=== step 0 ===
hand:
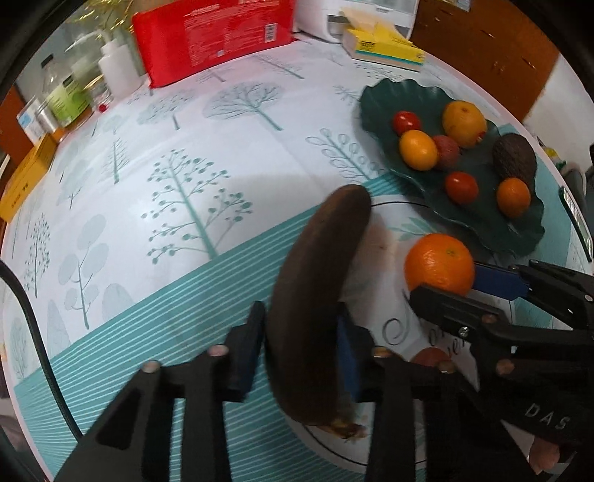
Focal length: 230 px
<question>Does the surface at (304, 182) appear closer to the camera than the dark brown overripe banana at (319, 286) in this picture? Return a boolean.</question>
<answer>false</answer>
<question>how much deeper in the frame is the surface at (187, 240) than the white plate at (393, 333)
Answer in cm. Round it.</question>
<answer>2 centimetres</answer>
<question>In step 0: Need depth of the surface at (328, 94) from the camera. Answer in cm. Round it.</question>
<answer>22 centimetres</answer>
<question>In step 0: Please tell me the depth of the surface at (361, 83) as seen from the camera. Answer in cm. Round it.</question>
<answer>24 centimetres</answer>
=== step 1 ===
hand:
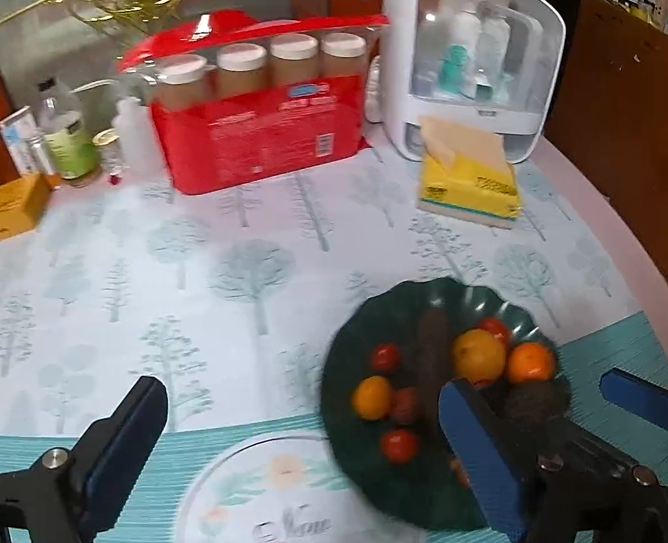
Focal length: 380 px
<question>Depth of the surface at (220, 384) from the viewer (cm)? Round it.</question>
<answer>32 centimetres</answer>
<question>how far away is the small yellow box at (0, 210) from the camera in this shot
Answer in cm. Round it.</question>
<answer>41 centimetres</answer>
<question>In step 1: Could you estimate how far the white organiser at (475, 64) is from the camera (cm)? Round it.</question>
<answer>49 centimetres</answer>
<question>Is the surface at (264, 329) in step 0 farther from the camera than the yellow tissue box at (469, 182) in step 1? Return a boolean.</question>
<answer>false</answer>
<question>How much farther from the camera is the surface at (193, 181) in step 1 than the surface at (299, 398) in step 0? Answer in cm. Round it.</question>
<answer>38 centimetres</answer>
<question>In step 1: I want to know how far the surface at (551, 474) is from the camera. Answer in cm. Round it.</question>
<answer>7 centimetres</answer>
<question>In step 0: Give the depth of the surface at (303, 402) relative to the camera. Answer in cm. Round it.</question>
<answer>9 centimetres</answer>
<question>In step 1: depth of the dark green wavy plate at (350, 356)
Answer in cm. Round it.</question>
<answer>33 centimetres</answer>
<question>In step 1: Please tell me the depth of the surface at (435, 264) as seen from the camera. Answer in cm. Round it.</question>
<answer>42 centimetres</answer>
